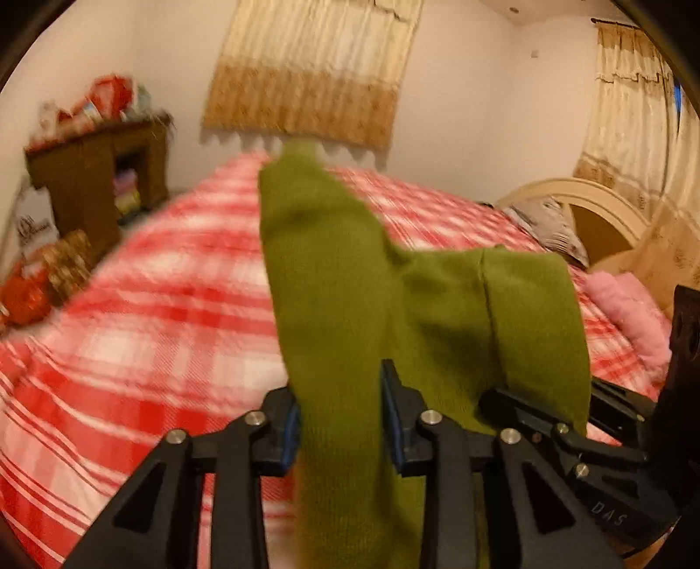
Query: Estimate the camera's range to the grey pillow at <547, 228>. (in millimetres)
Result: 1128 mm.
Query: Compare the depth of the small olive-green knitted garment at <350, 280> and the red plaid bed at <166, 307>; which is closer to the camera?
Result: The small olive-green knitted garment.
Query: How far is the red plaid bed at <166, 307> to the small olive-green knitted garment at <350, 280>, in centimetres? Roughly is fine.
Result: 26 cm.
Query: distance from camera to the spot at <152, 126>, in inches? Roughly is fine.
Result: 50 in.
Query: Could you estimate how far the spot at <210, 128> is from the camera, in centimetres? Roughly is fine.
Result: 165 cm.
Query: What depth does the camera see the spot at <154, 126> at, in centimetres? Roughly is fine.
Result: 128 cm.
